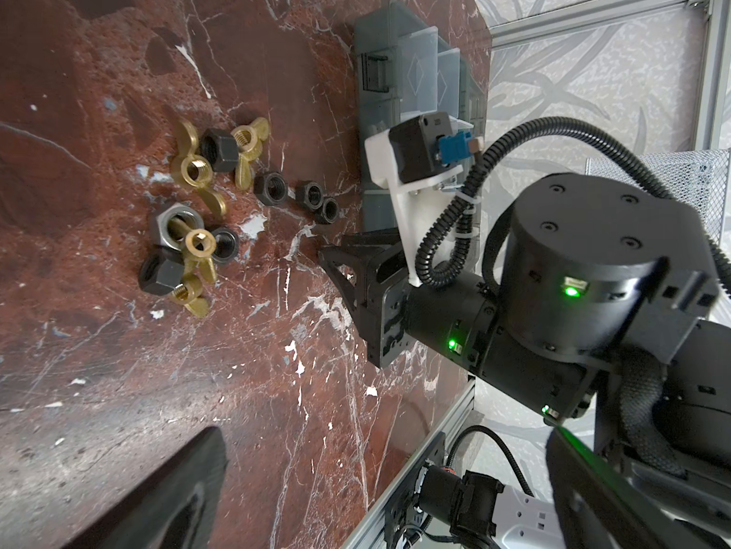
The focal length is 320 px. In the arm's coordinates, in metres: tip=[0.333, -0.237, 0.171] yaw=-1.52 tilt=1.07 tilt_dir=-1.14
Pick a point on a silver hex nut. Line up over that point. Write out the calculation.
Silver hex nut: at (162, 226)
Going straight down, the gripper lands at: (141, 342)
Gap right in the picture ≈ 0.010 m
Gap up in the picture ≈ 0.059 m
Picture right, in the arm's axes = (cos(yaw), sin(yaw)) = (cos(-1.52), sin(-1.52)) = (0.051, -0.999)
Picture up, in the arm's axes = (-sin(yaw), cos(yaw)) = (0.999, 0.051)
Move = gap right · picture right + gap up · picture up = 0.010 · (0.051, -0.999) + 0.059 · (0.999, 0.051) = (0.059, -0.007) m
New position = tip + move = (0.333, -0.237) + (0.059, -0.007) = (0.392, -0.244) m
Distance to move = √(0.059² + (-0.007)²) = 0.059 m
Lined up to begin with (within 0.02 m)? 0.059 ≥ 0.02, so no
